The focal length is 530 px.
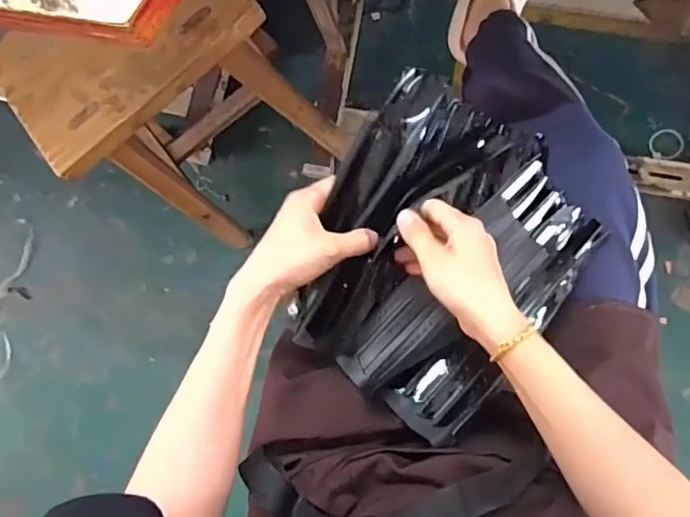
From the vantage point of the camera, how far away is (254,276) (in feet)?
1.317

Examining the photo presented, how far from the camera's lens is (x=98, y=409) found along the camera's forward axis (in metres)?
1.183

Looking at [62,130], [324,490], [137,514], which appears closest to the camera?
[137,514]

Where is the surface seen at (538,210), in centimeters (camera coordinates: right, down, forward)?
(17.7, -4.4, 47.5)

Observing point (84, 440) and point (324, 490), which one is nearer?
point (324, 490)

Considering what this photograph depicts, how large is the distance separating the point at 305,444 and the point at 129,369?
84.7cm

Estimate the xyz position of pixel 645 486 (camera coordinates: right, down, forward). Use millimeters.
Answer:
(183, 139, 314)

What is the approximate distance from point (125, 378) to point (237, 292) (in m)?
0.913

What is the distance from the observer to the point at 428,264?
38.4 centimetres

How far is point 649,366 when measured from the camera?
475mm

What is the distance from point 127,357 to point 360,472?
35.77 inches

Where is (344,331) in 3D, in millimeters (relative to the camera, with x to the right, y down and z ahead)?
(0, 63, 451)

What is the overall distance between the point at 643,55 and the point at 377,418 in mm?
972

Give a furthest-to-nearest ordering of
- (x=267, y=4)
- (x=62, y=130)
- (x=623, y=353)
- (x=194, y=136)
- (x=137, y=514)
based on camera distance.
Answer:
(x=267, y=4), (x=194, y=136), (x=62, y=130), (x=623, y=353), (x=137, y=514)

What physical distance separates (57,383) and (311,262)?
0.995m

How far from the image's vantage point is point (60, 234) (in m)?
1.188

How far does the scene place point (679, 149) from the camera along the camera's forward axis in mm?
975

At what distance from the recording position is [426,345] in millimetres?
461

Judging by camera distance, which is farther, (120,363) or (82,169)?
(120,363)

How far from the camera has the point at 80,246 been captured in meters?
1.180

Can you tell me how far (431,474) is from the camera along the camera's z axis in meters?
0.395

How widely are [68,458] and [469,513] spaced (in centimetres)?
110.0

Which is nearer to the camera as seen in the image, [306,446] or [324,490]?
[324,490]
